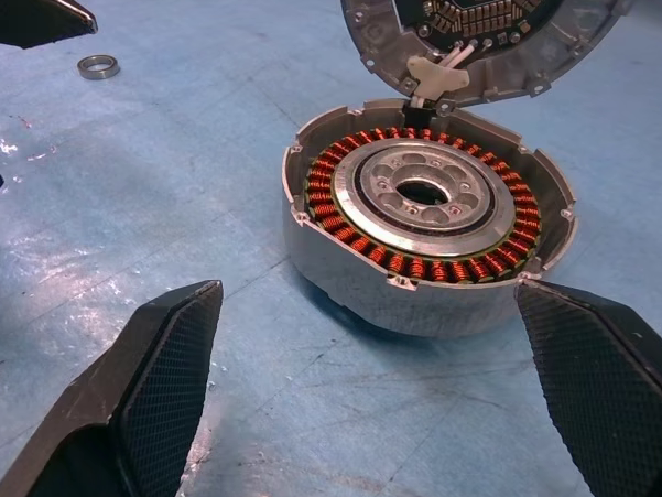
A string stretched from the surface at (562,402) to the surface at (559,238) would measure 0.071 m.
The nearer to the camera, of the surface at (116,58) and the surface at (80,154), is the surface at (80,154).
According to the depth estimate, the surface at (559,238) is 0.140 m from the camera.
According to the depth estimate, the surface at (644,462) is 0.064 m from the camera.
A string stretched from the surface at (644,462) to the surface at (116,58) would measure 0.287 m.
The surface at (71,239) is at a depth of 0.158 m.
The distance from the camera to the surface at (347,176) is 0.151 m.
